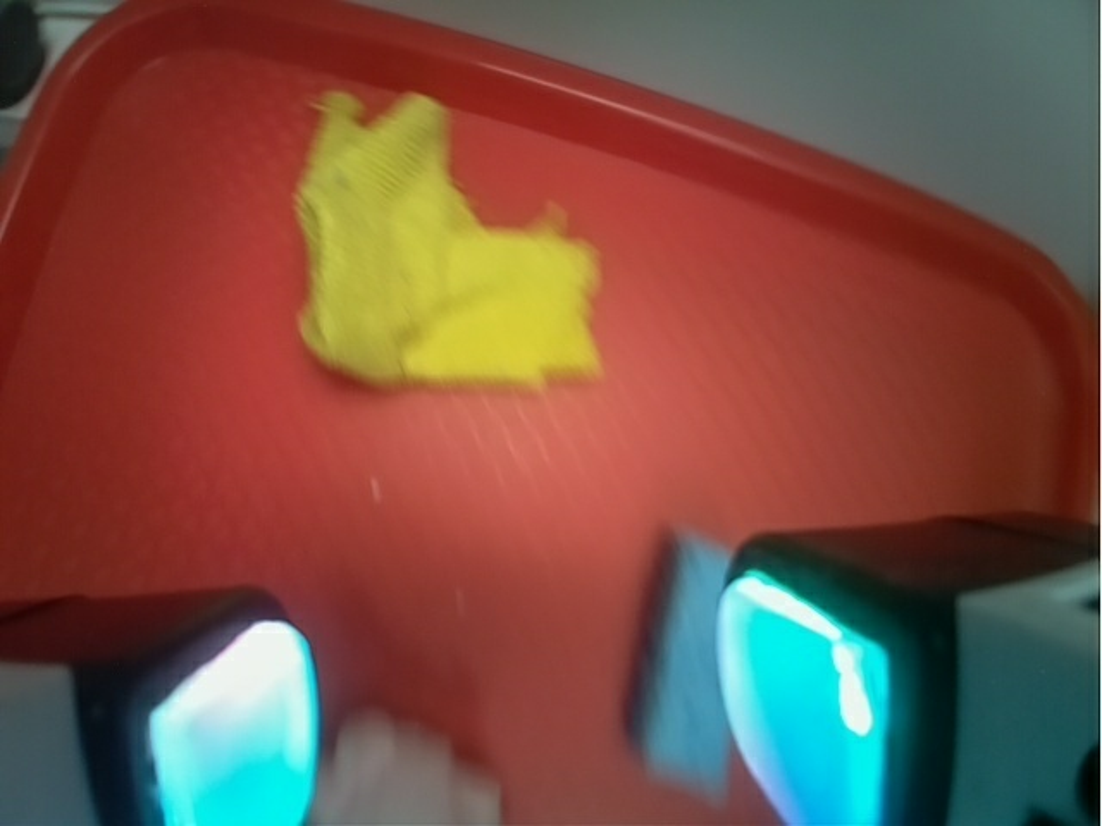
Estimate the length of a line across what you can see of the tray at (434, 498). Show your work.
Actual size ≈ 19.6 cm
Edge pixels: (403, 712), (644, 92)
Apparent size = √((644 − 403)² + (712 − 92)²) = 665 px
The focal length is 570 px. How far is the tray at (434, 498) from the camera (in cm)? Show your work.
Depth = focal length × actual size ÷ apparent size = 570 × 19.6 ÷ 665 = 16.8 cm
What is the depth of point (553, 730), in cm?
16.1
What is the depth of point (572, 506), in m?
0.168
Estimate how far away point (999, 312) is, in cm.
18.9
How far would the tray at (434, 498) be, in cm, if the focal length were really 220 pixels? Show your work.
Depth = focal length × actual size ÷ apparent size = 220 × 19.6 ÷ 665 = 6.5 cm
